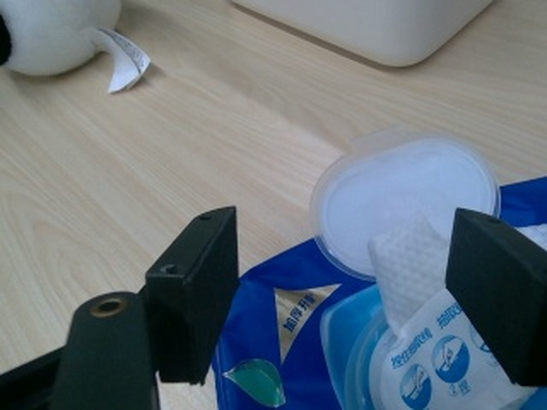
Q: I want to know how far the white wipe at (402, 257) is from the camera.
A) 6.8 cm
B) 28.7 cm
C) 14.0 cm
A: C)
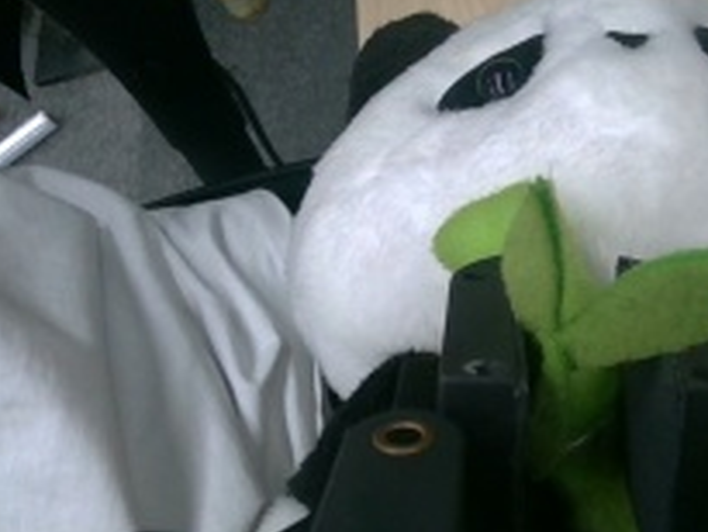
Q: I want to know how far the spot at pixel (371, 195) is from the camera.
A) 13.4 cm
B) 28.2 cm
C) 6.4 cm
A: A)
